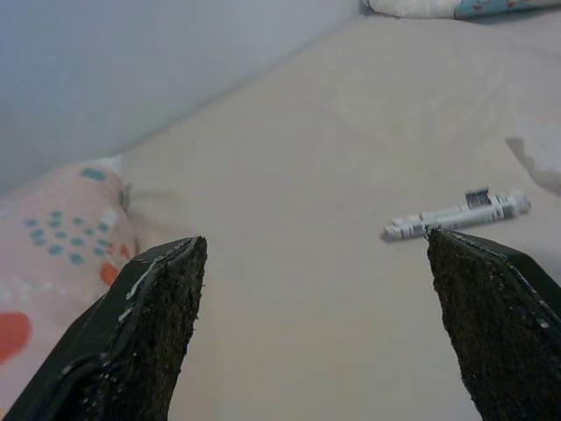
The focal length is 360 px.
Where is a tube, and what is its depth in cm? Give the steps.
Location: (456, 215)
Edges: (382, 230), (525, 196)
Size in pixels = √((525 - 382)² + (230 - 196)²) = 147 px
True size ≈ 15.2 cm
Depth = focal length × true size / size in pixels = 360 × 15.2 / 147 = 37.2 cm
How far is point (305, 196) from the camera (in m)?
0.52
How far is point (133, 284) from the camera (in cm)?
7.1
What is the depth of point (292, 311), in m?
0.39
